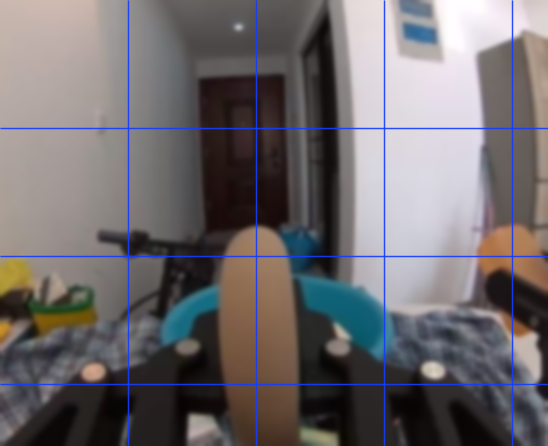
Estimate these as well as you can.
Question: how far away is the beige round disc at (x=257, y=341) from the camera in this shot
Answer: roughly 0.2 feet

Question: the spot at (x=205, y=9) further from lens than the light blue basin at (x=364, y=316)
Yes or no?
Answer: yes

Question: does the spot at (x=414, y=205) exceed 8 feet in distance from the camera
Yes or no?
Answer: no

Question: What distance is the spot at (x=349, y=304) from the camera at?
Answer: roughly 1.7 feet

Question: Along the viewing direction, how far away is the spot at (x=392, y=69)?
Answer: roughly 5.0 feet

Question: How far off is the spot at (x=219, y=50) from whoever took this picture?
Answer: roughly 11.6 feet

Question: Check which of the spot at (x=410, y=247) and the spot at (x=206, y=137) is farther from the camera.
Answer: the spot at (x=206, y=137)

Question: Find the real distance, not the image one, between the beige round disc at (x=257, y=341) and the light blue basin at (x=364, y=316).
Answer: roughly 1.6 feet

